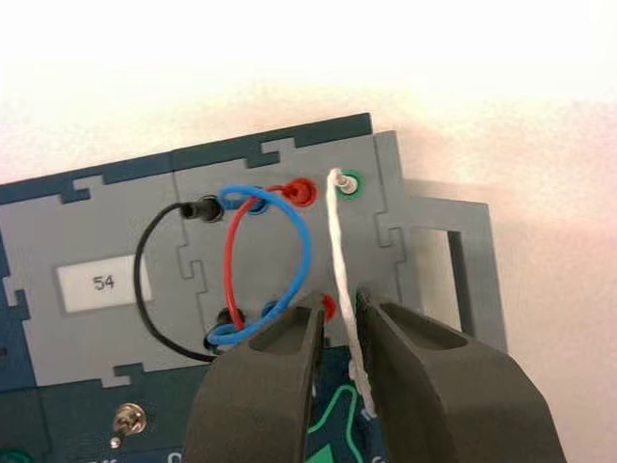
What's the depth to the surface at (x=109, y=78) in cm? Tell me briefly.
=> 29cm, roughly.
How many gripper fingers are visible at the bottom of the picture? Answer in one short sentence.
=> There are two gripper fingers.
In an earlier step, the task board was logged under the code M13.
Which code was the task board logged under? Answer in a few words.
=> Code M13
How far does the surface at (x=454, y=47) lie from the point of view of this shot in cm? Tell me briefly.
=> About 26cm from the camera.
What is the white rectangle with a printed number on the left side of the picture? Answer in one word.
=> Label
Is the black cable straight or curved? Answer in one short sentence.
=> The black cable is curved.
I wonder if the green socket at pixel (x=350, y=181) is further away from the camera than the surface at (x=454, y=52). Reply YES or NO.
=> NO
